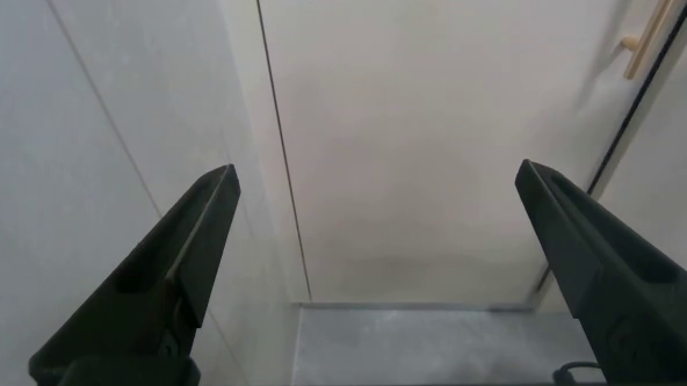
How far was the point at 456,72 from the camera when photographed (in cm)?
46.9

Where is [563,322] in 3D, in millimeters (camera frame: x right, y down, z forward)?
(460, 272, 775)

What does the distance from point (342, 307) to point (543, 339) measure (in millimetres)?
413

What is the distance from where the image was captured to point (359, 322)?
783 mm

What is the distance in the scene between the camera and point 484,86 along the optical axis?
48.1cm

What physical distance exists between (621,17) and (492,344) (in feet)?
1.972

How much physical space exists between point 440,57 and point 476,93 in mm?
74

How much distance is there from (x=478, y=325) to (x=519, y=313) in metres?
0.096

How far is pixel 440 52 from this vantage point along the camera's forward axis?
1.481ft

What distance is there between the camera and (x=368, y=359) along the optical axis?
733mm

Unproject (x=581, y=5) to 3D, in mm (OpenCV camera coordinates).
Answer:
(265, -209, 411)

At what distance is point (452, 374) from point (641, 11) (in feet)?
2.092

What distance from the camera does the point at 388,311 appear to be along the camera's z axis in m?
0.800

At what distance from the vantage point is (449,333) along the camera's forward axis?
764 millimetres

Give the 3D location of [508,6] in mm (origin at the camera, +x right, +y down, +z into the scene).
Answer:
(184, -208, 414)

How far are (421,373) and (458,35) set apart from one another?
595 mm

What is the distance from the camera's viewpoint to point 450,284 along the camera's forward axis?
0.800m

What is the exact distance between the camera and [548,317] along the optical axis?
785mm
